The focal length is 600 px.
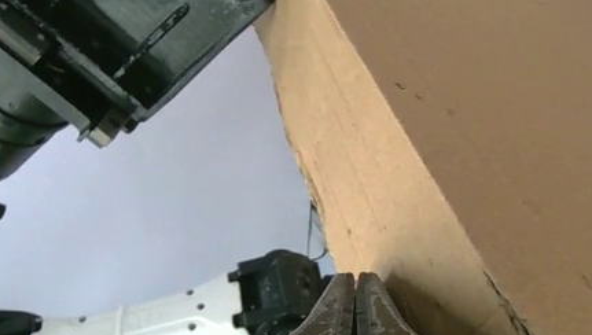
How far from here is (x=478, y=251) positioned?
0.107 metres

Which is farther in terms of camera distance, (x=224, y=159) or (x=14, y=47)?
(x=224, y=159)

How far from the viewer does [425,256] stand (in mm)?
128

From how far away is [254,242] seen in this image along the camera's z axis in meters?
0.890

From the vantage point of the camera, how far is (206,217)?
2.824ft

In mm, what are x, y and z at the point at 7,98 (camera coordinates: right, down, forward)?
(-136, -32, 303)

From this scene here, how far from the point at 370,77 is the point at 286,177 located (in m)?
0.720

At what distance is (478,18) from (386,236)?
9.2 centimetres

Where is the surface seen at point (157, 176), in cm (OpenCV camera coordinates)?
(-18.2, 1.3, 82.6)

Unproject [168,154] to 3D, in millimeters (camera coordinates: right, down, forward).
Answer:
(-167, -16, 822)

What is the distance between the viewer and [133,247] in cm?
84.7

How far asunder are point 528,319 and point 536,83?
3.62 inches

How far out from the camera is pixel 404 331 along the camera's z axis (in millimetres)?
99

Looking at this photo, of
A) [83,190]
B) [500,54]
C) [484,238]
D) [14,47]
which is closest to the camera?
[484,238]

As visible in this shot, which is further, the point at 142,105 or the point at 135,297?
the point at 135,297

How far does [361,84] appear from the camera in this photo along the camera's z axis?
6.34 inches

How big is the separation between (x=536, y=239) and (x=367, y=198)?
0.057m

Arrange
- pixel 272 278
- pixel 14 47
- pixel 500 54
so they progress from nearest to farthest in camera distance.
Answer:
pixel 500 54 < pixel 14 47 < pixel 272 278

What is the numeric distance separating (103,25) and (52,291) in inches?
25.48

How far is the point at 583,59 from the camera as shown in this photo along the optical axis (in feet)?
0.610

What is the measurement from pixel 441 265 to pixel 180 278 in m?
0.792

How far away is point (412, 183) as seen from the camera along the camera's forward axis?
133 millimetres

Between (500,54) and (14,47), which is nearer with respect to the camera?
(500,54)
